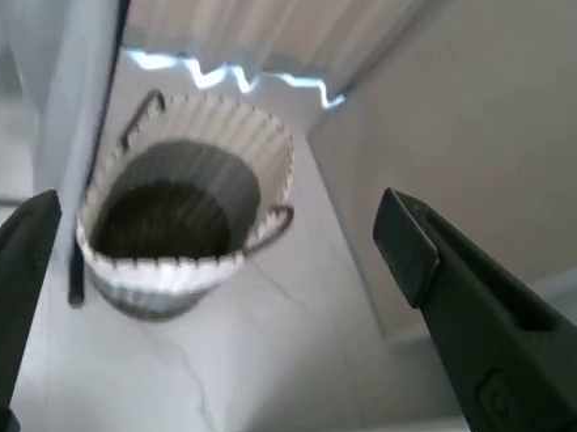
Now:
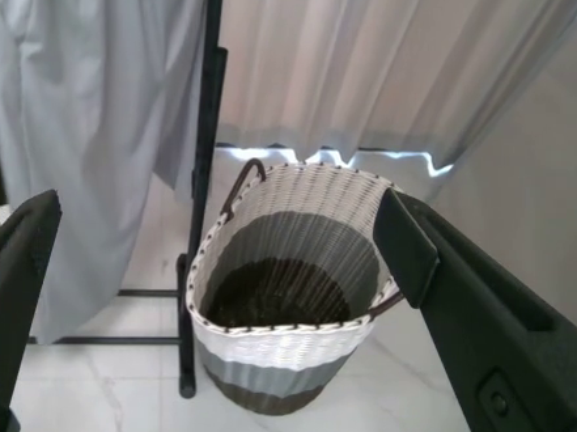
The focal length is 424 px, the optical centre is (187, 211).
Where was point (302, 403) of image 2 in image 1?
[179, 313]
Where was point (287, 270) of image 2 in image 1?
[178, 193]
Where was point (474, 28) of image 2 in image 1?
out of view
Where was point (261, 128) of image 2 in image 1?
[168, 35]
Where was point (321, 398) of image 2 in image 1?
[196, 309]
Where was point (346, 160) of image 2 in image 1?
[248, 79]
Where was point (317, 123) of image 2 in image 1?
[225, 38]
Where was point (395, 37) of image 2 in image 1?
out of view
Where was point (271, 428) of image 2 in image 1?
[150, 333]
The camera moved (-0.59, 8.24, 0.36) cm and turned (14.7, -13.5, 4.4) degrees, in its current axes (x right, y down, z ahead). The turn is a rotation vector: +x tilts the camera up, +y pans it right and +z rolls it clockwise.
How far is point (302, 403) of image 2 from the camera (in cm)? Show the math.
Match in image 1: (179, 313)
Lens distortion: small
Without the rotation = (179, 313) rotated by (-14.7, 13.5, -4.4) degrees = (299, 440)
Shift in y = 440 - 403 = 37 px
Pixels from centre = 440 - 211 = 229 px
Depth = (focal length × move down - pixels from centre × move ahead) / shift = (424 × 8.24 - 229 × 0.36) / 37 = (3493.76 - 82.44) / 37 = 3411.32 / 37 = 92.2 cm
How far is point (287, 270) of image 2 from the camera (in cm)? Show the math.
Match in image 1: (178, 193)
Lens distortion: small
Without the rotation = (178, 193) rotated by (-14.7, 13.5, -4.4) degrees = (284, 301)
Shift in y = 301 - 270 = 31 px
Pixels from centre = 301 - 211 = 90 px
Depth = (focal length × move down - pixels from centre × move ahead) / shift = (424 × 8.24 - 90 × 0.36) / 31 = (3493.76 - 32.4) / 31 = 3461.36 / 31 = 111.7 cm
